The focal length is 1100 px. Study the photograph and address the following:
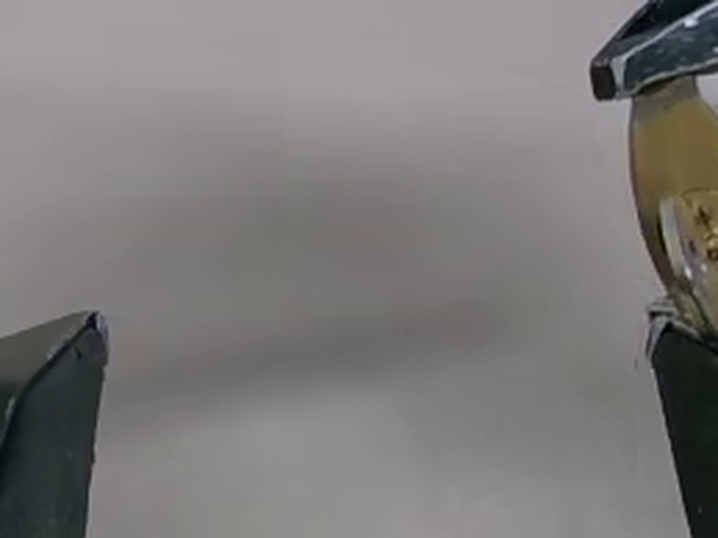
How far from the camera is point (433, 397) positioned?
314 millimetres

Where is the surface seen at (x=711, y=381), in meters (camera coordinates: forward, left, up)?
(0.094, -0.029, -0.010)

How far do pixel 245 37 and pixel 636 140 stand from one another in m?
0.23

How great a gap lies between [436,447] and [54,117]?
13.5 centimetres

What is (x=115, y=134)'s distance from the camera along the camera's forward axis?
27.3 centimetres

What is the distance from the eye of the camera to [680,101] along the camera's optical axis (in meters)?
0.11

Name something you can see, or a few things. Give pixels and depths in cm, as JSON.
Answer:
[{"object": "padlock", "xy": [697, 212], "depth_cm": 10.3}]

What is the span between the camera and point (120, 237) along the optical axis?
0.26 metres

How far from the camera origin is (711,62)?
108 mm

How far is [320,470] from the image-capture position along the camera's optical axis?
0.27 metres

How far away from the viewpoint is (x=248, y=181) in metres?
0.30

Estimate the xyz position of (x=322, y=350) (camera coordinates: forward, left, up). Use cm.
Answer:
(29.0, 1.0, -2.2)

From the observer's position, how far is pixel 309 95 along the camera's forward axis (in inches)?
13.16
